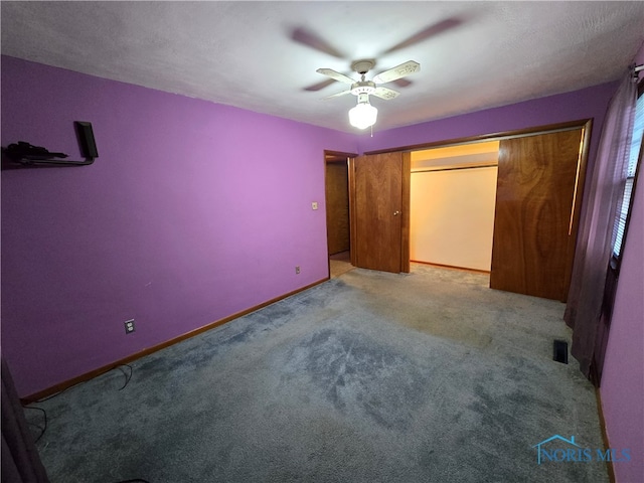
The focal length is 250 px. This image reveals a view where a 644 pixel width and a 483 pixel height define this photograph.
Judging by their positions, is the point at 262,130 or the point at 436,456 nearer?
the point at 436,456

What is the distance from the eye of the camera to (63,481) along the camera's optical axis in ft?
4.21

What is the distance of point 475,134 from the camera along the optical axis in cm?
326

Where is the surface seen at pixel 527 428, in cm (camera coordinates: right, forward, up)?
(118, 145, -107)

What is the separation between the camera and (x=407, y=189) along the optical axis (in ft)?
13.1

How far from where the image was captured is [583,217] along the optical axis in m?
2.63

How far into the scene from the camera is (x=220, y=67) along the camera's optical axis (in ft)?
6.04

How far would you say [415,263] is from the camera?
16.3 feet

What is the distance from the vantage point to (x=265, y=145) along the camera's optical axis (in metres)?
2.96

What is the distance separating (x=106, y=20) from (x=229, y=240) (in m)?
1.86

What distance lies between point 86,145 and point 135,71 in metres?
0.64

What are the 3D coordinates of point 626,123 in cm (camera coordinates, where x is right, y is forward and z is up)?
(190, 159, 74)

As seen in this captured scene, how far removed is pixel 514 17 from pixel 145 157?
2706 millimetres

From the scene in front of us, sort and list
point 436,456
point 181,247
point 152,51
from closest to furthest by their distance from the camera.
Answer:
point 436,456 < point 152,51 < point 181,247

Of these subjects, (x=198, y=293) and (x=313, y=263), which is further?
(x=313, y=263)

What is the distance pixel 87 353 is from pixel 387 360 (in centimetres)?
239

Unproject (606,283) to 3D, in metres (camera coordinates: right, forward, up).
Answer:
(1.97, 1.76, -0.29)

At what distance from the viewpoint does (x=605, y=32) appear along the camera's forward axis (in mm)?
1566

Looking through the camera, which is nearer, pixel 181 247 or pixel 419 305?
pixel 181 247

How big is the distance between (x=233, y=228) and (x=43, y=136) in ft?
5.00

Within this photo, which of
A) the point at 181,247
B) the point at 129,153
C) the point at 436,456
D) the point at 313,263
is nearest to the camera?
the point at 436,456

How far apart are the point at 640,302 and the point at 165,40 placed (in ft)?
9.12

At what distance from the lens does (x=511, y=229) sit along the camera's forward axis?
3.20m
